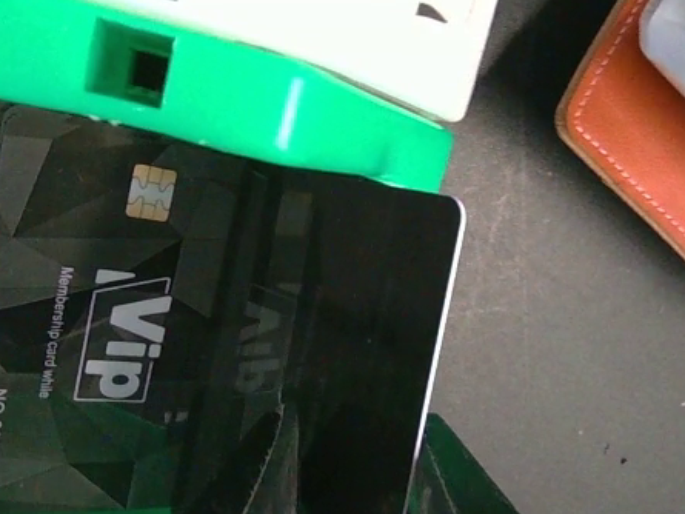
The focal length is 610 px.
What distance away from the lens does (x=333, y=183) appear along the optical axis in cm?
10.2

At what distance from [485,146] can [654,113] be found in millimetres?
40

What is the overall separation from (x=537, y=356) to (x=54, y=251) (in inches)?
5.22

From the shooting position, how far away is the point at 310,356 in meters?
0.10

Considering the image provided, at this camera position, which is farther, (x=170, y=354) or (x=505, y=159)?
(x=505, y=159)

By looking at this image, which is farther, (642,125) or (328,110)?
(642,125)

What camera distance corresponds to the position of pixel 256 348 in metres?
0.12

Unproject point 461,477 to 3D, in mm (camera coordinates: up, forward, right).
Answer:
(-25, 70, 14)

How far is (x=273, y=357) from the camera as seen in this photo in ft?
0.38

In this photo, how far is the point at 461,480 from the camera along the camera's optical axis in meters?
0.07

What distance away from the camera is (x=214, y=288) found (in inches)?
5.22

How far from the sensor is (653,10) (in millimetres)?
135

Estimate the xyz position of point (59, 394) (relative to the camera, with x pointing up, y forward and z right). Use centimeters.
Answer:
(-2.9, 12.8, -5.9)

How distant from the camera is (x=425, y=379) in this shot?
80 millimetres

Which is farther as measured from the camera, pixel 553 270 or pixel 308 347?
pixel 553 270

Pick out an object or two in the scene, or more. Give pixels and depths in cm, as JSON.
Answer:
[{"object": "table", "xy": [578, 370], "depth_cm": 18.5}, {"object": "green bin", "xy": [285, 116], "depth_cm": 5.9}]
